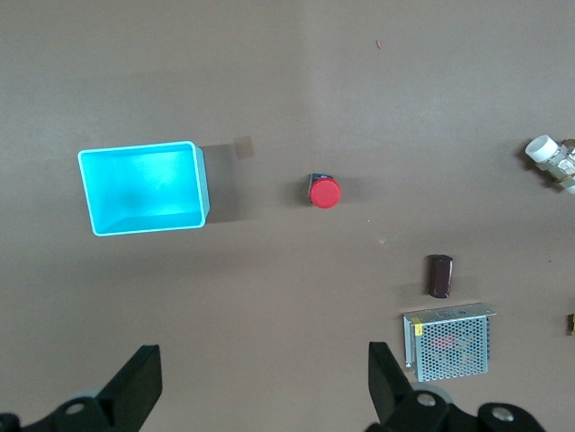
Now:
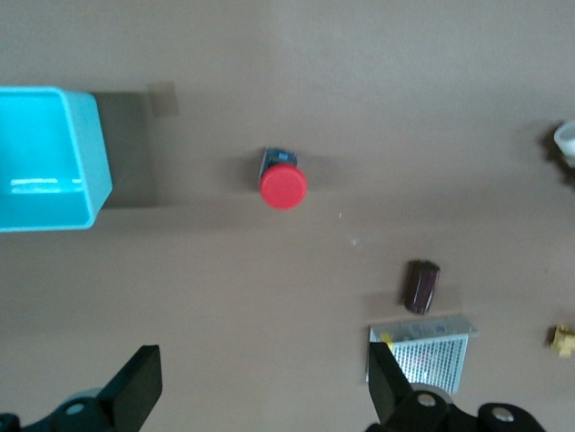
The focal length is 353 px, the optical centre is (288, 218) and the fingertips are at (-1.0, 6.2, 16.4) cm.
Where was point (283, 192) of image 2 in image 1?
[325, 195]
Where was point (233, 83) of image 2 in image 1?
[288, 133]
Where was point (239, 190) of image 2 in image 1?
[294, 205]
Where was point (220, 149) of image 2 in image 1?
[281, 177]
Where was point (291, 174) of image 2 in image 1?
[329, 183]
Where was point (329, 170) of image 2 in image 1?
[357, 187]
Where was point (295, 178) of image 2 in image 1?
[333, 186]
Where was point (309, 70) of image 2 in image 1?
[337, 121]
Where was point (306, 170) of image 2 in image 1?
[340, 184]
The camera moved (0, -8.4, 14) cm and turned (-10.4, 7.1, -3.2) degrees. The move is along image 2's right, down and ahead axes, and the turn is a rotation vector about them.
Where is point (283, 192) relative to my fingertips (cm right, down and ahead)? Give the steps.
In image 1: (325, 195)
Lens distortion: small
Without the rotation = (325, 195) rotated by (10.4, -7.1, 3.2) degrees = (285, 130)
Shift in y = 130 - 192 = -62 px
Pixels from centre = 130 - 218 = -88 px
Depth = (focal length · move down - pixels from centre · move ahead) / shift = (353 · (-8.4) - (-88) · 14) / (-62) = (-2965.2 - (-1232)) / (-62) = -1733.2 / (-62) = 28.0 cm
Right of the camera = (x - centre x) · depth / focal length = (283 - 288) · 28.0 / 353 = -0.4 cm
Down from the camera = (y - centre y) · depth / focal length = (192 - 218) · 28.0 / 353 = -2.1 cm
Offset = (right, down, depth) - fingertips = (-0.4, -2.1, 28.0) - (-1.0, 6.2, 16.4) = (0.6, -8.3, 11.6) cm
Between the fingers? no
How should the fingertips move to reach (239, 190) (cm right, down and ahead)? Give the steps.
In image 1: (294, 205)
Lens distortion: small
Without the rotation = (294, 205) rotated by (10.4, -7.1, 3.2) degrees = (252, 138)
Shift in y = 138 - 190 = -52 px
Pixels from centre = 138 - 218 = -80 px
Depth = (focal length · move down - pixels from centre · move ahead) / shift = (353 · (-8.4) - (-80) · 14) / (-52) = (-2965.2 - (-1120)) / (-52) = -1845.2 / (-52) = 35.5 cm
Right of the camera = (x - centre x) · depth / focal length = (239 - 288) · 35.5 / 353 = -4.9 cm
Down from the camera = (y - centre y) · depth / focal length = (190 - 218) · 35.5 / 353 = -2.8 cm
Offset = (right, down, depth) - fingertips = (-4.9, -2.8, 35.5) - (-1.0, 6.2, 16.4) = (-3.9, -9.0, 19.1) cm
Between the fingers? no
